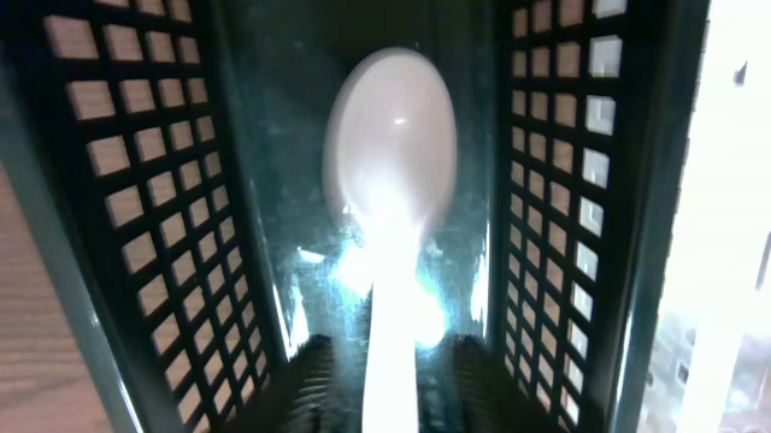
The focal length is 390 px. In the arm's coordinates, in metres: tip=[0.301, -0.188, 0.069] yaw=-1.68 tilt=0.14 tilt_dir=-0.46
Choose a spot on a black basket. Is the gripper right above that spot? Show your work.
Black basket: pixel (166, 100)
Going straight down, the gripper lands at: (377, 242)
Offset right in the picture ≈ -0.061 m
Offset up in the picture ≈ 0.058 m
Picture right, in the arm's axes = (cos(yaw), sin(yaw)) = (cos(-1.68), sin(-1.68)) = (-0.109, -0.994)
Picture up, in the arm's axes = (-sin(yaw), cos(yaw)) = (0.994, -0.109)
Move = offset right × picture right + offset up × picture up = -0.061 × (-0.109, -0.994) + 0.058 × (0.994, -0.109) = (0.064, 0.054) m
Target = tip + move = (0.301, -0.188) + (0.064, 0.054) = (0.365, -0.134) m
Distance to move = √(0.064² + 0.054²) = 0.084 m
Lined up (within 0.02 m)? 0.084 ≥ 0.02, so no
